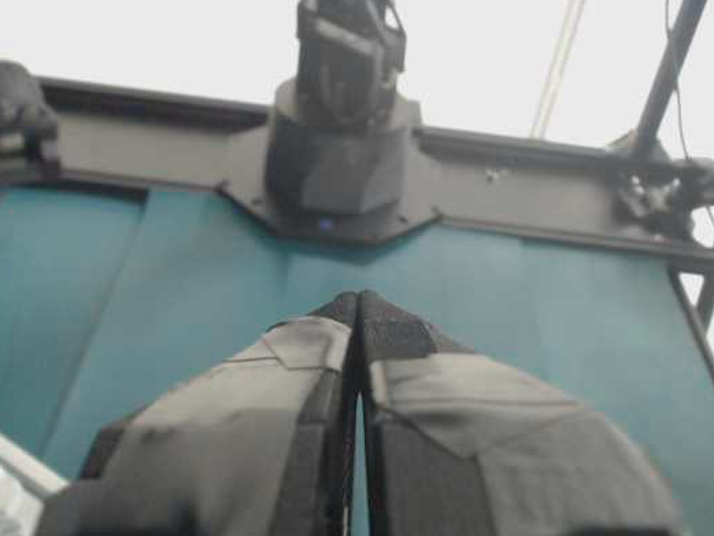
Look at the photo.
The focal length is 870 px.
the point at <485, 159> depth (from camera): 89.2cm
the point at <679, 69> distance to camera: 85.5cm
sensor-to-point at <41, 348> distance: 59.5cm
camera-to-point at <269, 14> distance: 139.1cm
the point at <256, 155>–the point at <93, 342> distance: 26.6cm
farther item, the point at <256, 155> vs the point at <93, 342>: The point at <256, 155>
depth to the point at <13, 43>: 143.0cm
